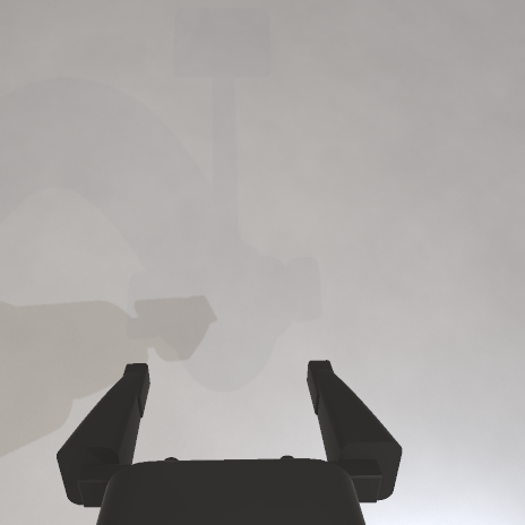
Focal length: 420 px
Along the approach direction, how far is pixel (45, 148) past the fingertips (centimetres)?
13.5 centimetres
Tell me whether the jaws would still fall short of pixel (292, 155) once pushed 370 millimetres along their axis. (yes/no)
No
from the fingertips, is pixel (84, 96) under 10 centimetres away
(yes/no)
No
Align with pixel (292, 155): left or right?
Right
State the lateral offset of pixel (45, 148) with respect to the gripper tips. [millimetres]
116 millimetres to the left
